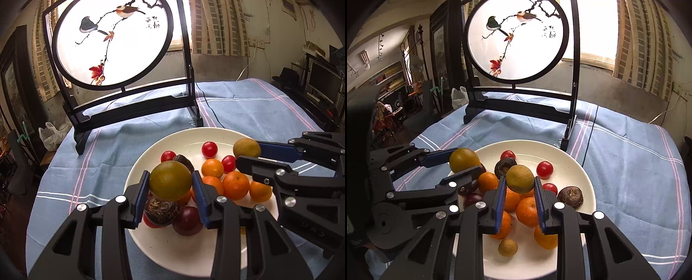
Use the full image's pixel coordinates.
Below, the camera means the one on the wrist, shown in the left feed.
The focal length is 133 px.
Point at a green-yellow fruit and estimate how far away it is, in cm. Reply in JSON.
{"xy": [170, 180], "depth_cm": 10.4}
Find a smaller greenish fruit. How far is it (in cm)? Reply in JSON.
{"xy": [246, 148], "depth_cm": 10.6}
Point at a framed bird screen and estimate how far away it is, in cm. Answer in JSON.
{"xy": [112, 42], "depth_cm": 21.4}
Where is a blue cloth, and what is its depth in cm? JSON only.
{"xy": [247, 107], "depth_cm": 36.0}
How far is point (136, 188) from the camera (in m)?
0.093
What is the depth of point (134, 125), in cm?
35.6
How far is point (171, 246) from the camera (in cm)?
13.4
